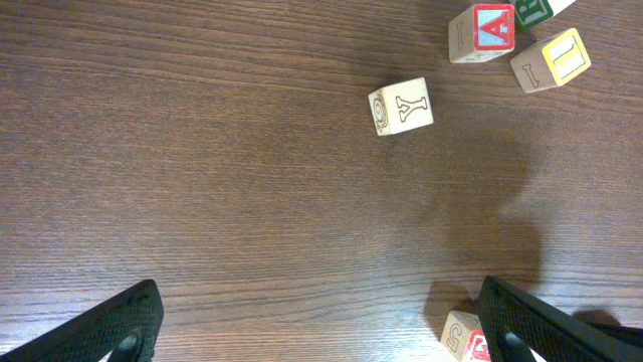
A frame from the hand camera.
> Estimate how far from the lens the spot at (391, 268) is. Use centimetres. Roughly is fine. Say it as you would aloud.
Twenty-five centimetres
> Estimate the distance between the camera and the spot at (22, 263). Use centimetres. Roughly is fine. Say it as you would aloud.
Twenty-one centimetres
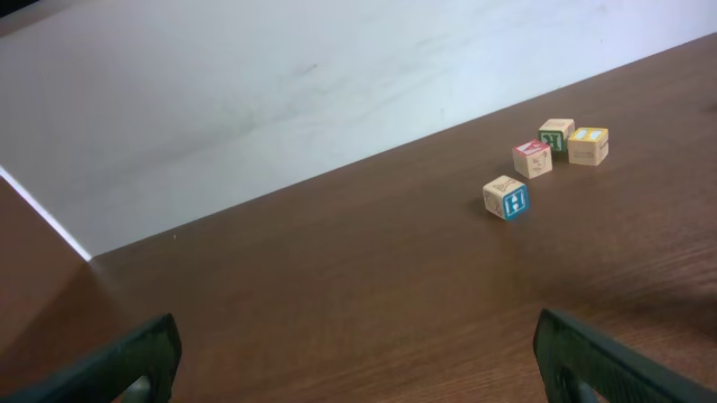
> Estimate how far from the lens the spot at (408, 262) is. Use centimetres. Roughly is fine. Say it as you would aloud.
Thirty-seven centimetres
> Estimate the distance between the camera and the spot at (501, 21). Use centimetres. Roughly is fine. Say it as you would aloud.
Fifty-four centimetres
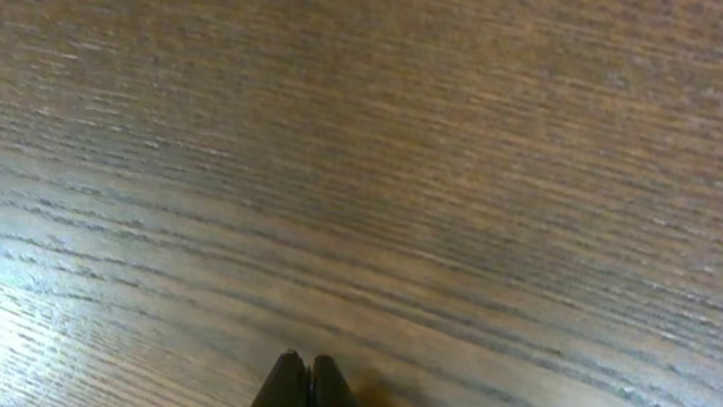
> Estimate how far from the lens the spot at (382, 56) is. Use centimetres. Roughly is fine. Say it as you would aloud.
Eleven centimetres
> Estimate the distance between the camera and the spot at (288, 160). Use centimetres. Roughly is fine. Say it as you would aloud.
Twelve centimetres
